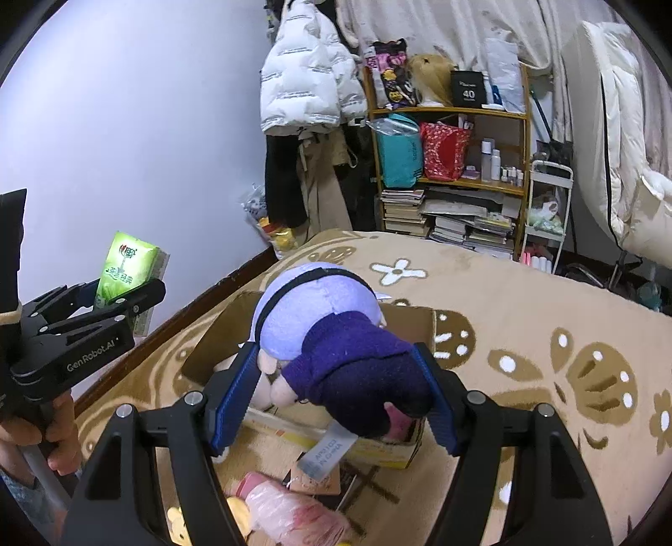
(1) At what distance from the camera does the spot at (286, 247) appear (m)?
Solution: About 1.312 m
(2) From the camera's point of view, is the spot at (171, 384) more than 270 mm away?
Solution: Yes
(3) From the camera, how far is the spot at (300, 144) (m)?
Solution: About 1.025 m
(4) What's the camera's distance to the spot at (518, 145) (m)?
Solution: About 0.876 m
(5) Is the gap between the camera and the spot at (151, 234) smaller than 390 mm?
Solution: No
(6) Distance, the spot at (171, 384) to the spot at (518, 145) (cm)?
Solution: About 149.7 cm
